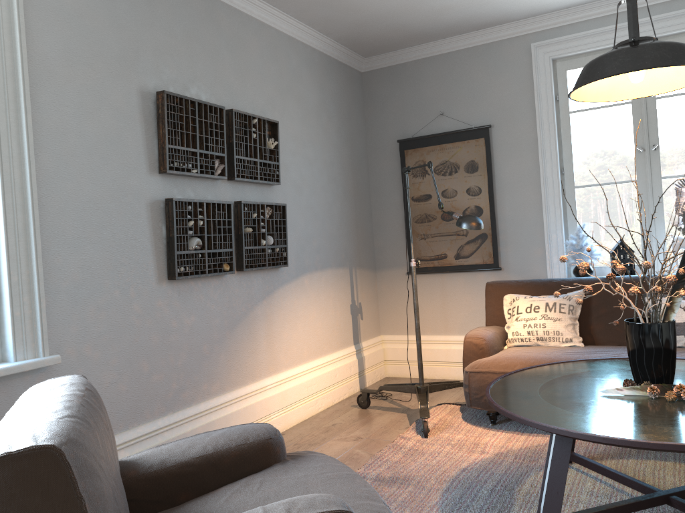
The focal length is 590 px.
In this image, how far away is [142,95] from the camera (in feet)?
9.68

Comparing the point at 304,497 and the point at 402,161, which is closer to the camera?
the point at 304,497

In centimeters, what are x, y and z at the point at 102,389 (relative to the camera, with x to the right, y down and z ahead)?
(-107, 61, 264)

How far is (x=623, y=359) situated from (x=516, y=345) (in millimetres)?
906

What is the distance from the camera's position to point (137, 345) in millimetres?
2824

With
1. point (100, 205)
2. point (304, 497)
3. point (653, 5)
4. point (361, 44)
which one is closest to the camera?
point (304, 497)

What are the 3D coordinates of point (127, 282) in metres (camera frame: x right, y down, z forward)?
(-1.01, 0.14, 2.80)

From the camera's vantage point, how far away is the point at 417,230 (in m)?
4.93

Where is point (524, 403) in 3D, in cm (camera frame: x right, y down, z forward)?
(68, 57, 224)

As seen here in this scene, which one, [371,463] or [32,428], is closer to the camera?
[32,428]

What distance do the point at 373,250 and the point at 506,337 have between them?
1597 mm

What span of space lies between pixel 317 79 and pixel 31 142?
2513mm

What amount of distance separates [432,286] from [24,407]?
3799 mm

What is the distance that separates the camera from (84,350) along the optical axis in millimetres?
2570

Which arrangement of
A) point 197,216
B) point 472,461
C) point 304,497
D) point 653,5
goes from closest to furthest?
point 304,497 → point 472,461 → point 197,216 → point 653,5

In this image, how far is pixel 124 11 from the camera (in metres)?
2.88

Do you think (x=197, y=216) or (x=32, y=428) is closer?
(x=32, y=428)

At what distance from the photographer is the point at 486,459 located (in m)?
2.97

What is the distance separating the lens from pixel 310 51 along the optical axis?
4.41 m

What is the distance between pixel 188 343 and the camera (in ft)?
10.2

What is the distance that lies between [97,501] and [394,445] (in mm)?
2231

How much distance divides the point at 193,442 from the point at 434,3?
10.8 feet

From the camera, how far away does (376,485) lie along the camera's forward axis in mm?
2718
